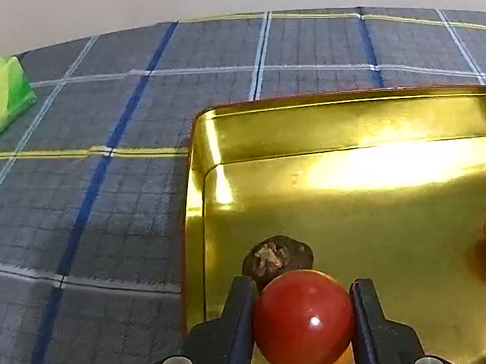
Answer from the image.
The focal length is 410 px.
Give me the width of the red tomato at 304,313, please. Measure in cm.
Approximately 3 centimetres.
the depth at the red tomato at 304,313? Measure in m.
Approximately 0.10 metres.
